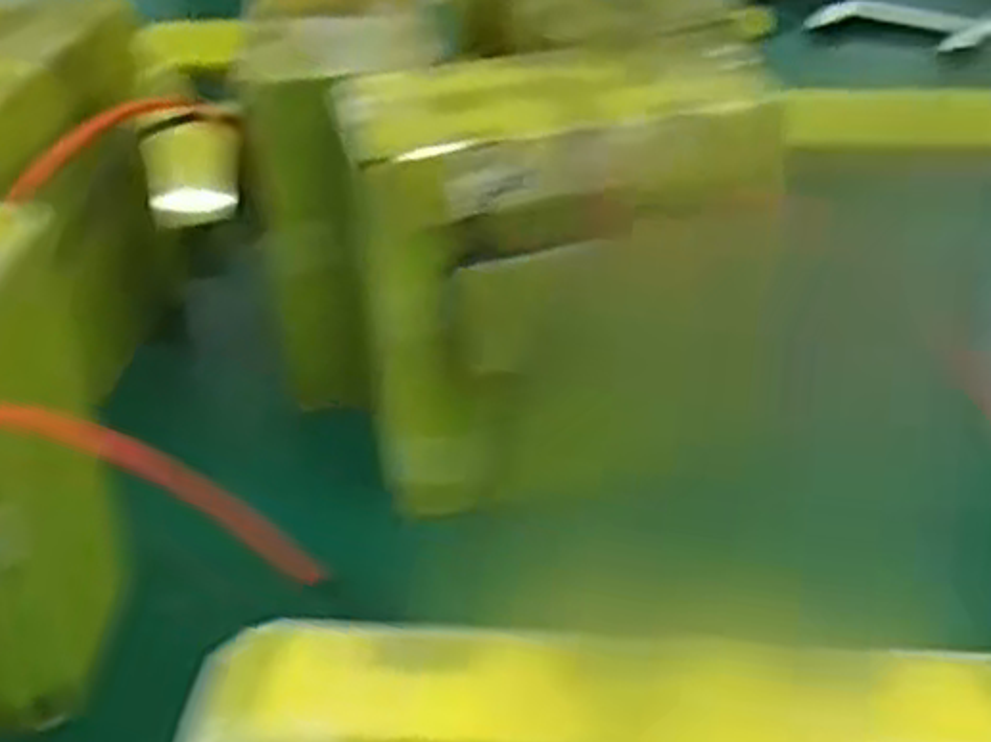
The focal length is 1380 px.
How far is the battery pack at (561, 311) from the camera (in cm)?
49.8
